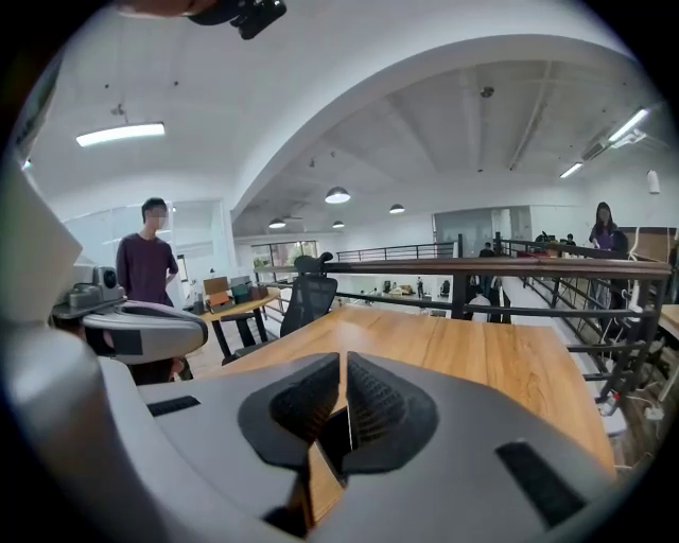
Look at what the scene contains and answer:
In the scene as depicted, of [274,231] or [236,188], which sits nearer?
[236,188]

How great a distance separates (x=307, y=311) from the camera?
3.862 ft

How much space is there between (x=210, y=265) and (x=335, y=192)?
5.15 meters

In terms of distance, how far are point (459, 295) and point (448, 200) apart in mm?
5920

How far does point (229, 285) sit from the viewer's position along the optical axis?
135.9 cm

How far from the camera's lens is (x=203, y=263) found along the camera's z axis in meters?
4.74

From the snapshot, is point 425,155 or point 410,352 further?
point 425,155

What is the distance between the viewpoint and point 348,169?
4.59 m

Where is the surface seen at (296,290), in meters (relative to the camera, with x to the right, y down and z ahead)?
(-0.391, 0.172, 1.391)

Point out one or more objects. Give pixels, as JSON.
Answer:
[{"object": "person", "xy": [148, 266]}]

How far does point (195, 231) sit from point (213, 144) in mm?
3321

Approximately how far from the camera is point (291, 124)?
1.31 metres

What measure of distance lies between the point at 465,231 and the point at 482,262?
602.0 centimetres

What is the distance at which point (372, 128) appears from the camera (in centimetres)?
287.2

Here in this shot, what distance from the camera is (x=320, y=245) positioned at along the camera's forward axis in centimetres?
826.8

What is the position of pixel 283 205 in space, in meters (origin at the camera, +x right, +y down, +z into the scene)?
(-2.459, -2.845, 6.454)

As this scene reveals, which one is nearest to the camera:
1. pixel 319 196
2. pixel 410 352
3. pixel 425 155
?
pixel 410 352

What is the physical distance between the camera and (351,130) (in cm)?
293.4
